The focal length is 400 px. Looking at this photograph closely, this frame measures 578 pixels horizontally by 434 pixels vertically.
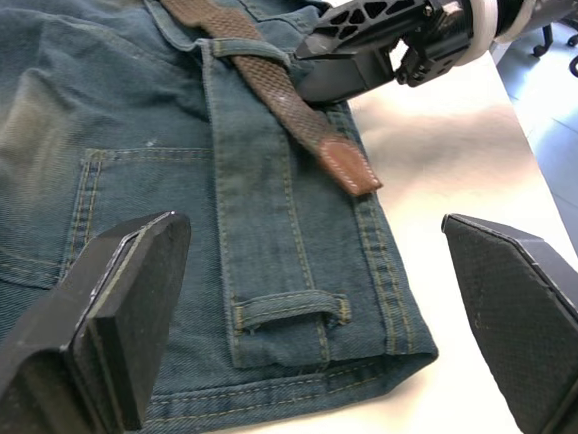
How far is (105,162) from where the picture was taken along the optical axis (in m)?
0.210

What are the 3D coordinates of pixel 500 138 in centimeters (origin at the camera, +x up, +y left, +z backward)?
(6.1, -16.5, -30.0)

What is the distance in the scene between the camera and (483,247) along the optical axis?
8.1 centimetres

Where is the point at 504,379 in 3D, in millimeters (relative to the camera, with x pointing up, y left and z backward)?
(-32, -43, -76)

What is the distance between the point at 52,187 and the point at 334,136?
0.490ft

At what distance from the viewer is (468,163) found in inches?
10.96

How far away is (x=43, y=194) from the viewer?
19.3cm

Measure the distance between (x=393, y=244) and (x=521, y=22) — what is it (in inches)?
6.15

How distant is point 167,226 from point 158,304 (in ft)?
0.055

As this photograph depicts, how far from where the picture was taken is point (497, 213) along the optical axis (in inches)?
9.94

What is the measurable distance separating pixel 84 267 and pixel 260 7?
0.318 meters

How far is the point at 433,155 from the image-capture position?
10.98 inches

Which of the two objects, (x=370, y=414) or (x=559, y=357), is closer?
(x=559, y=357)

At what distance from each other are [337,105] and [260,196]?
8.7 centimetres

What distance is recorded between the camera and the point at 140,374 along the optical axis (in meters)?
0.070

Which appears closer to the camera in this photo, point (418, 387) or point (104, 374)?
point (104, 374)

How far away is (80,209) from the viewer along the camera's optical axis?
0.636 feet

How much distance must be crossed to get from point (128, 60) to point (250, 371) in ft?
0.649

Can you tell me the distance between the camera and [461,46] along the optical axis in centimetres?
21.5

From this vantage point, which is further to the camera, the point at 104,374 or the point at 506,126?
the point at 506,126

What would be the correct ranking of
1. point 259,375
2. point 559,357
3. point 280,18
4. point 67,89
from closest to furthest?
point 559,357 < point 259,375 < point 67,89 < point 280,18

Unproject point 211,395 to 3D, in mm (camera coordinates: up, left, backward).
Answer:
(-72, 31, -159)

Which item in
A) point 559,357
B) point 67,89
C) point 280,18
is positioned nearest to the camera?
point 559,357
